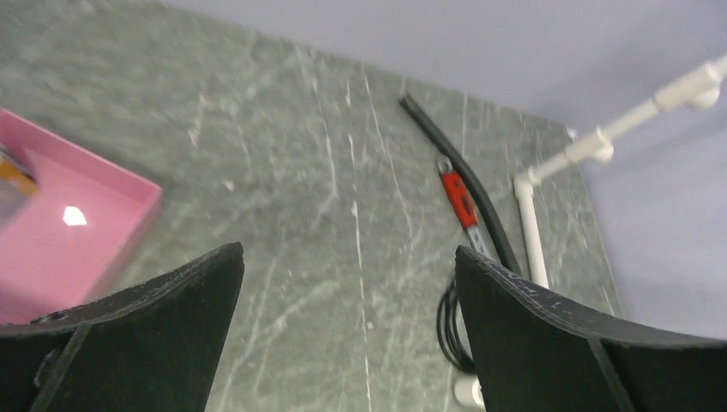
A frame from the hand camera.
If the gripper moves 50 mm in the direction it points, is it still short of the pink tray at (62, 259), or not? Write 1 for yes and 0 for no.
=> 1
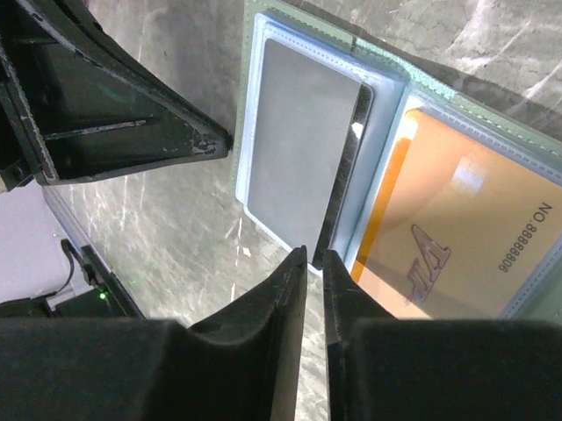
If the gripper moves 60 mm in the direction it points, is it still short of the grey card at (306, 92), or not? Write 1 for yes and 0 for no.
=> 0
